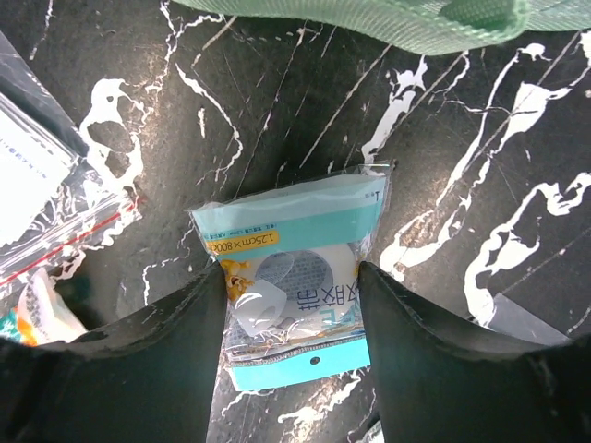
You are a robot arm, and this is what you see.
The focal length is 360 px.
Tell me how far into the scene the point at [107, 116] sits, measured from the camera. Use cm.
13.5

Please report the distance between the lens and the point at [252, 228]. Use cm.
12.9

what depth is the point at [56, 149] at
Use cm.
13.3

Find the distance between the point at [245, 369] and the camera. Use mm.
159

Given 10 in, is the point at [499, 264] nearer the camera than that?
yes

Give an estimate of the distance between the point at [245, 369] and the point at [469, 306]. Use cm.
10.7

